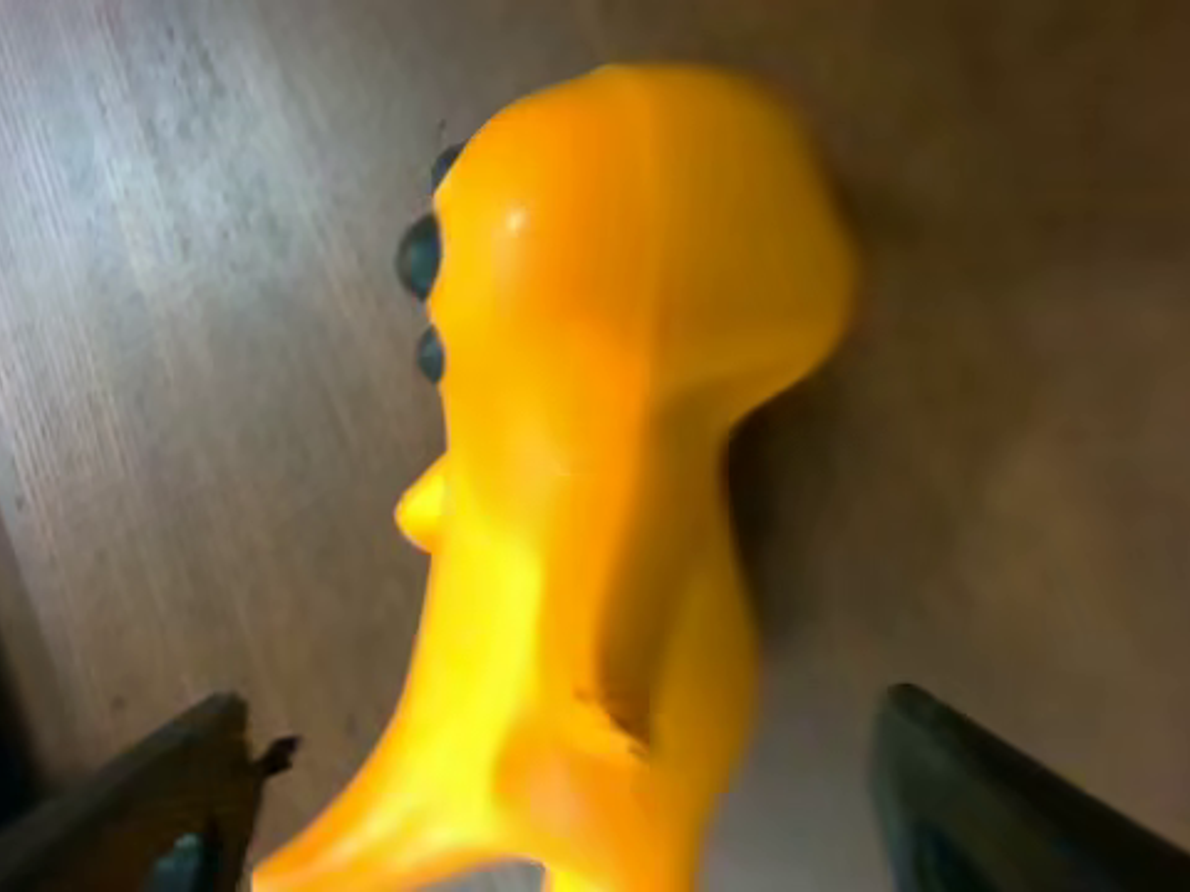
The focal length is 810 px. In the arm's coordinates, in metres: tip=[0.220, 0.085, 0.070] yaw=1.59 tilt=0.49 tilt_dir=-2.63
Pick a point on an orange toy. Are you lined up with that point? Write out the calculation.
Orange toy: pixel (645, 286)
Going straight down, the gripper lands at: (587, 702)
Offset right in the picture ~ 0.006 m
Offset up in the picture ~ 0.055 m
Picture right, in the arm's axes = (cos(yaw), sin(yaw)) = (cos(1.59), sin(1.59)) = (-0.019, 1.000)
Picture up, in the arm's axes = (-sin(yaw), cos(yaw)) = (-1.000, -0.019)
Move = offset right * picture right + offset up * picture up = 0.006 * (-0.019, 1.000) + 0.055 * (-1.000, -0.019) = (-0.055, 0.005) m
Target = tip + move = (0.220, 0.085) + (-0.055, 0.005) = (0.165, 0.090) m
Distance to move = sqrt((-0.055)**2 + 0.005**2) = 0.055 m
Lined up (within 0.02 m)? 0.055 >= 0.02, so no
